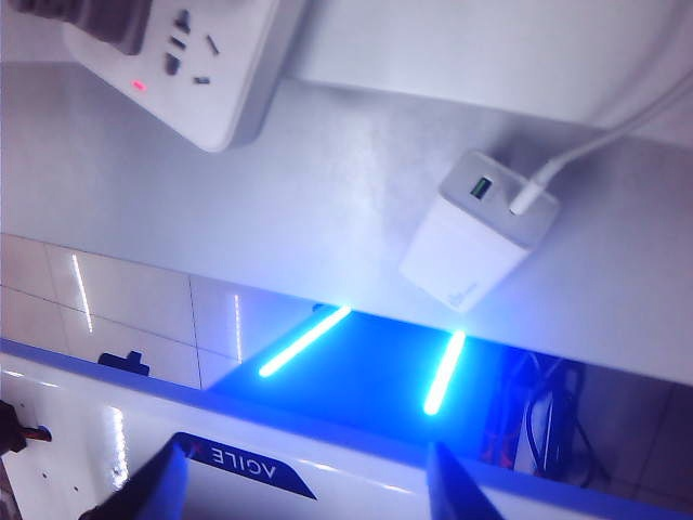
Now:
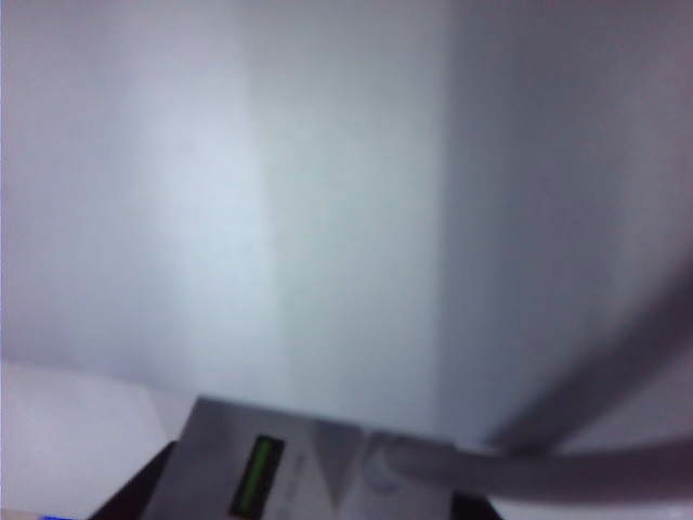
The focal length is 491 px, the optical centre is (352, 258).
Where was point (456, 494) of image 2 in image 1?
on the gripper
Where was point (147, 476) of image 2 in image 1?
on the gripper
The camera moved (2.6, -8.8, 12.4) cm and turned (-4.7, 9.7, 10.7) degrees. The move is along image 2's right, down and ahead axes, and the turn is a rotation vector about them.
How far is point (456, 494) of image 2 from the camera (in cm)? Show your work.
Same point in image 1: it moves with the camera, so can't triangulate
Estimated depth ≈ 8.2 cm
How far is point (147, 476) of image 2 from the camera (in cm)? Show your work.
Same point in image 1: it moves with the camera, so can't triangulate
Estimated depth ≈ 8.4 cm
